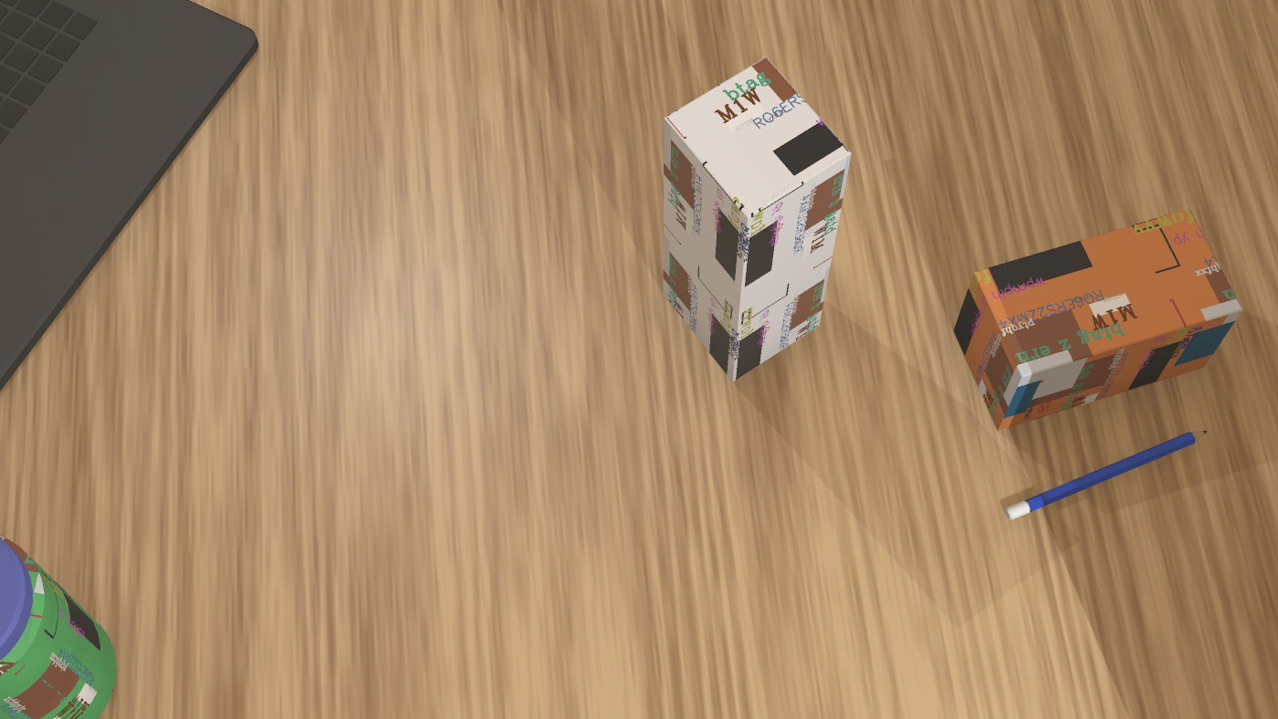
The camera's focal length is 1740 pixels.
Tell me the distance from the viewpoint to the box near (x=1094, y=318). Reply in plain English.
I'd say 96.2 centimeters.

am i right that the pencil near (x=1102, y=474) is further from camera than point (x=2, y=661)
(Y/N)
Y

Estimate the distance from the camera to point (x=1162, y=5). Reply in plain English.
I'd estimate 114.4 centimeters.

